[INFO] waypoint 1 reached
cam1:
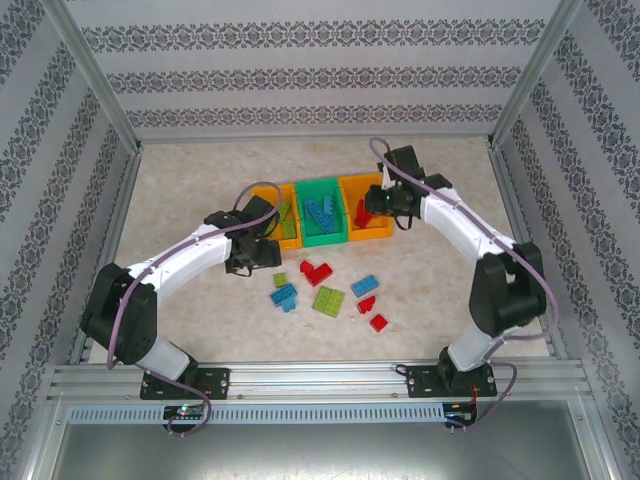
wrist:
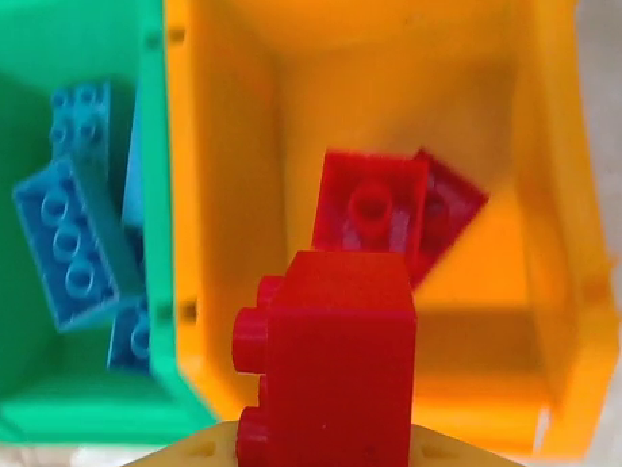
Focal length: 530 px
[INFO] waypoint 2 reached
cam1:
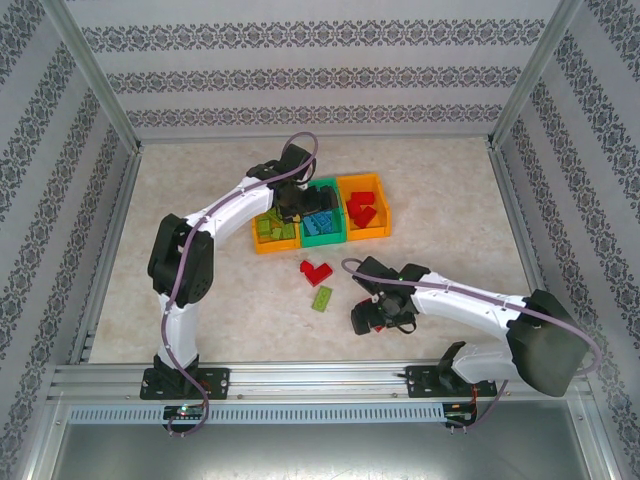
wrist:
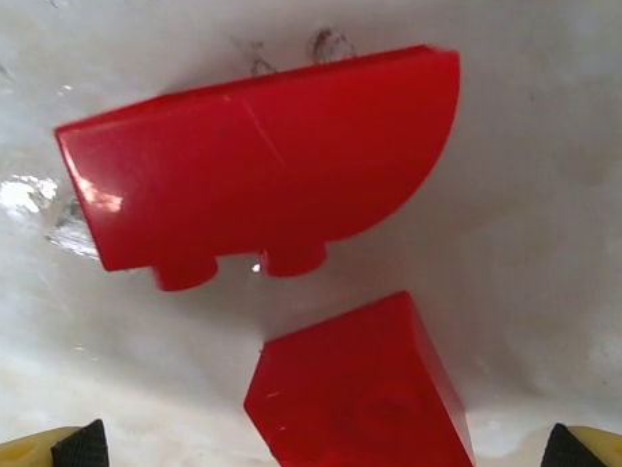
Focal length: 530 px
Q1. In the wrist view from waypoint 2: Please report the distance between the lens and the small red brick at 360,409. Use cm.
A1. ~8.5 cm

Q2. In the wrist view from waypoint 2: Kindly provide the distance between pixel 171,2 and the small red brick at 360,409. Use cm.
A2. ~7.2 cm

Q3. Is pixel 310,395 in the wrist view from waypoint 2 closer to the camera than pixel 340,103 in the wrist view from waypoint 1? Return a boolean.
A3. true

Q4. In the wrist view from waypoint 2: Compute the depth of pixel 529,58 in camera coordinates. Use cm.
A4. ~8.3 cm

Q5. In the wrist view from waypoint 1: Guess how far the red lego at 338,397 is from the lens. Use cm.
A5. ~6.4 cm

